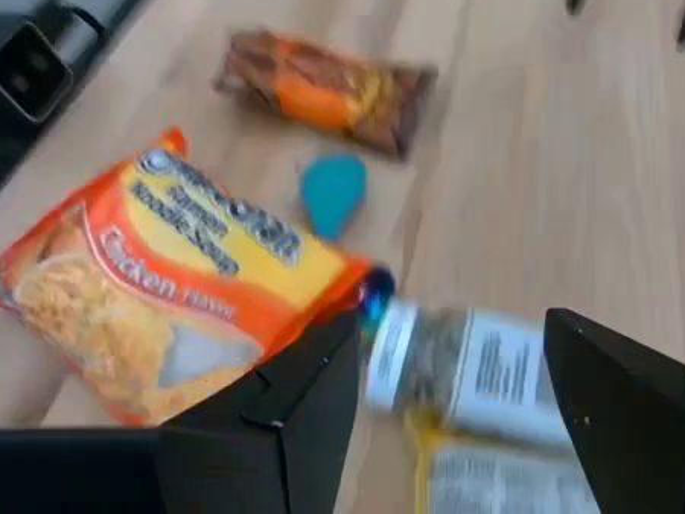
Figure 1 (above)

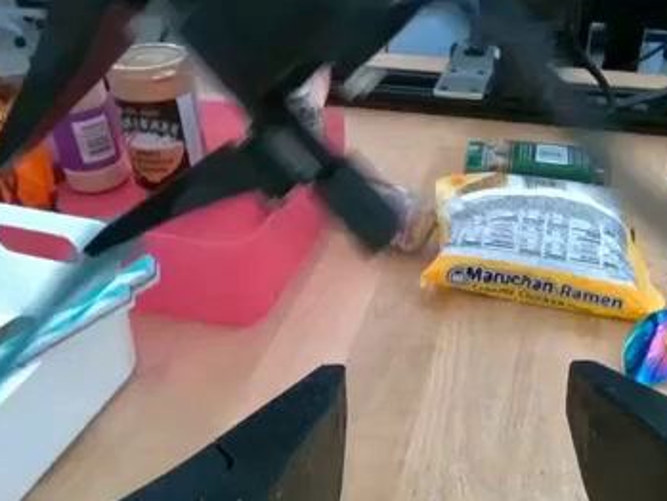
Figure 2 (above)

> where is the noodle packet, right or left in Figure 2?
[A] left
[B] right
B
